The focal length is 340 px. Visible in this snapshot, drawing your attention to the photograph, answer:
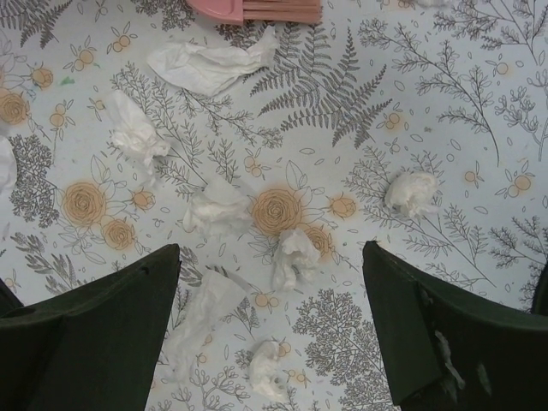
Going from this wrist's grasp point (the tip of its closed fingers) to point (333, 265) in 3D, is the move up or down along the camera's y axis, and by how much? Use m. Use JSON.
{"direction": "down", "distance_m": 0.028}

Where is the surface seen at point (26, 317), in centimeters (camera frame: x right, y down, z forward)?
(-5.1, 2.2, 6.9)

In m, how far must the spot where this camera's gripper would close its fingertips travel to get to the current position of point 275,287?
0.142

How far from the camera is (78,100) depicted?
0.958ft

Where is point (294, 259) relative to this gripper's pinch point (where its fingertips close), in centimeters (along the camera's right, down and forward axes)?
(1.7, 1.9, 10.8)

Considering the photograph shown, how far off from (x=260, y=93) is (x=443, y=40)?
15.4 centimetres

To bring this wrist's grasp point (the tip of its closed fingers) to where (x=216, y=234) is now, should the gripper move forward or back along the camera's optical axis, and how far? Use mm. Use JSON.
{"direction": "forward", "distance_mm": 140}

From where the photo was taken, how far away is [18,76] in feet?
0.965

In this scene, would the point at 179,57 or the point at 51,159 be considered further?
the point at 51,159

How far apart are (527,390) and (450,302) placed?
0.026 meters

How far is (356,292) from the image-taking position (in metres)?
0.286

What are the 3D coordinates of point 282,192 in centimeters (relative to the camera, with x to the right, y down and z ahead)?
(0.7, -1.4, 28.5)

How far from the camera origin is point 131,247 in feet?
0.973

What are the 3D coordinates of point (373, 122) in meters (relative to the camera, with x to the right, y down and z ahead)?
(0.082, -0.071, 0.277)

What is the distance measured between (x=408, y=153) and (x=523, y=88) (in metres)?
0.104

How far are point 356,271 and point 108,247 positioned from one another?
21.9cm

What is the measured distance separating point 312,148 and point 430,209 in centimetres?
10.3

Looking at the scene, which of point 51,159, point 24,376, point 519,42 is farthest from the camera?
point 51,159

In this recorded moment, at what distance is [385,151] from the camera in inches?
10.93

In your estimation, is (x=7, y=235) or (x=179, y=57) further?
(x=7, y=235)

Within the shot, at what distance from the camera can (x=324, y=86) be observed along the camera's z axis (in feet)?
0.911

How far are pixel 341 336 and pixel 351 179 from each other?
0.442 ft

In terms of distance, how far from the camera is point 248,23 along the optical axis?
279 mm

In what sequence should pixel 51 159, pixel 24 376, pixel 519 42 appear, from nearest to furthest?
pixel 24 376 < pixel 519 42 < pixel 51 159

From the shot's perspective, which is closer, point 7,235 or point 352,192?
point 352,192

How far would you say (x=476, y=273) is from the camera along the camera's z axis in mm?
278

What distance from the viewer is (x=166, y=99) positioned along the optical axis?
28.7cm
